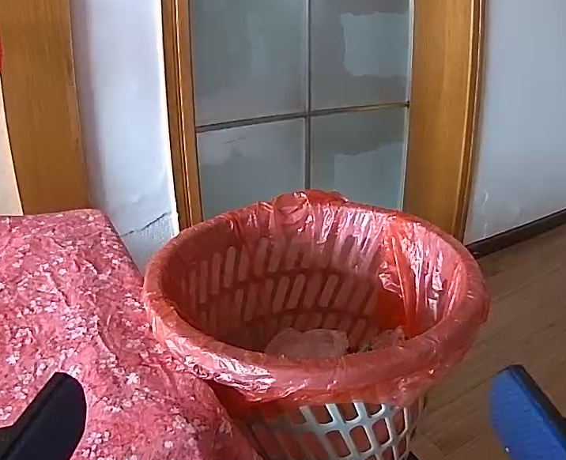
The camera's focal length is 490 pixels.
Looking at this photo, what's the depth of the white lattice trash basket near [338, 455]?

Somewhere near 35.6 centimeters.

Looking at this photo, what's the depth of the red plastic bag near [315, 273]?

Somewhere near 54.6 centimeters.

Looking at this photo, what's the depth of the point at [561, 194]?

Somewhere near 200.4 centimeters.

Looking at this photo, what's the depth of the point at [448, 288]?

Somewhere near 41.1 centimeters.

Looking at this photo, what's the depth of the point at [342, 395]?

Somewhere near 29.0 centimeters.

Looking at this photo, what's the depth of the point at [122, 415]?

Somewhere near 26.7 centimeters.

